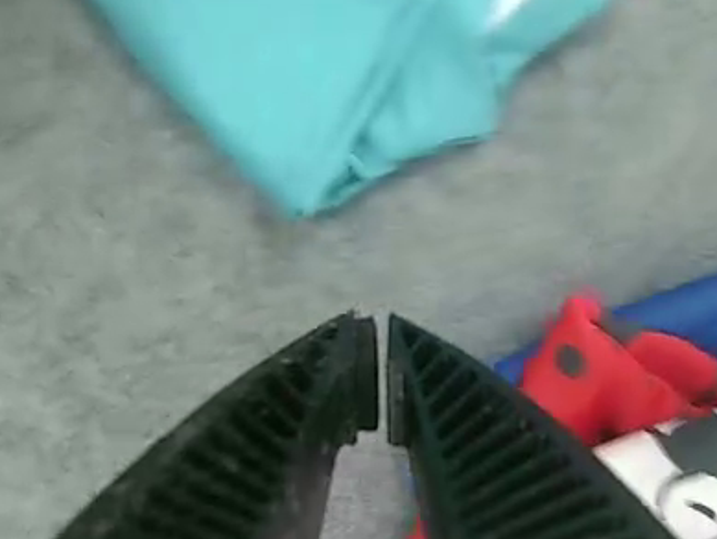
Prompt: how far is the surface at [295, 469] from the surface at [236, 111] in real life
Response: 156 millimetres

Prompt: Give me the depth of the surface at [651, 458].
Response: 245 millimetres

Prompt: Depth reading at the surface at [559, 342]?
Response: 250 millimetres

